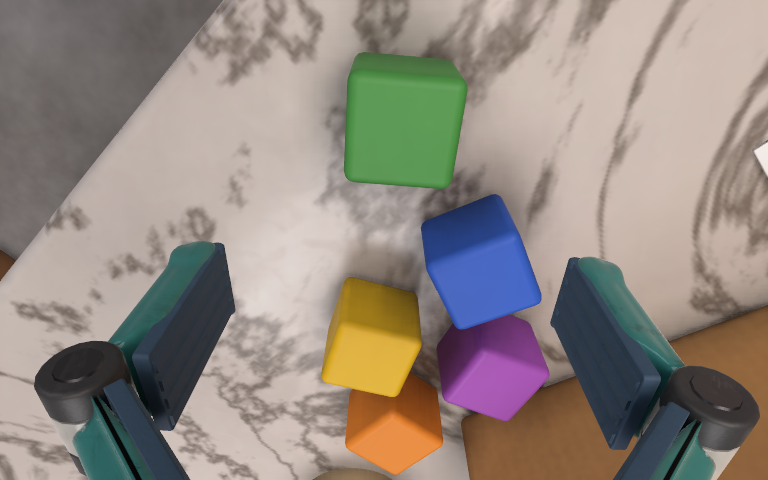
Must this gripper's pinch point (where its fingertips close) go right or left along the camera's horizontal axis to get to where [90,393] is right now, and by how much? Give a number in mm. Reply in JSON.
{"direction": "left", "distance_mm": 57}

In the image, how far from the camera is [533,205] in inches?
12.67

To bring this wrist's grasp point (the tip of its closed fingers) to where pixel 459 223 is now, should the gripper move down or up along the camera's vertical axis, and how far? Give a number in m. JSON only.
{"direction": "up", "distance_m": 0.023}

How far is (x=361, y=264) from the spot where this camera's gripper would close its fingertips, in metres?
0.21

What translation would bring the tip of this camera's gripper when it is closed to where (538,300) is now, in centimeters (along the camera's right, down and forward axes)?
(9.5, 2.6, 15.4)

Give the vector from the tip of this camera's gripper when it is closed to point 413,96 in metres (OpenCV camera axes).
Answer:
(0.011, -0.083, 0.089)

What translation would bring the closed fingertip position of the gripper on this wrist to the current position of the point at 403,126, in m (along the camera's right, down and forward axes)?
(0.007, -0.070, 0.097)

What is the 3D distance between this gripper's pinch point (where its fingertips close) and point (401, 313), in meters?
0.20

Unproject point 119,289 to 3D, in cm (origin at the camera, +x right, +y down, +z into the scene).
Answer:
(-20.8, 3.9, 36.2)

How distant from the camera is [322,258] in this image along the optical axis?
13.61 inches

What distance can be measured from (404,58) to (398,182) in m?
0.07

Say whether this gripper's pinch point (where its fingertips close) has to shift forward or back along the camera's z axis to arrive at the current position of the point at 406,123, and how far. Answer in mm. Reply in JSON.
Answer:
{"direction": "forward", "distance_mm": 96}

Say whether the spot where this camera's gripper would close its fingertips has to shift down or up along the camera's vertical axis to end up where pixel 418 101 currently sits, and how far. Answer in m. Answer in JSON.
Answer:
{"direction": "up", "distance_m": 0.081}

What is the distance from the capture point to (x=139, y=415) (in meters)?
0.08

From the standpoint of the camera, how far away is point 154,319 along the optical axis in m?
0.10

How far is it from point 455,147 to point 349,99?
0.196ft

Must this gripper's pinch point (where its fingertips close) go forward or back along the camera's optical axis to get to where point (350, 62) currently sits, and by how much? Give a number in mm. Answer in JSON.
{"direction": "forward", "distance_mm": 138}

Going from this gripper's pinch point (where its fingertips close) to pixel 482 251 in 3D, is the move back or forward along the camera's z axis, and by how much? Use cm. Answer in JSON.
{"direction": "forward", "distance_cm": 13.6}

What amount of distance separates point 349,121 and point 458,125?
2.18 inches

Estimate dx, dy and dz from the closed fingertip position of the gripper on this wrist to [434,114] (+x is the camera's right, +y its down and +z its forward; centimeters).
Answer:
(2.2, -7.5, 9.3)
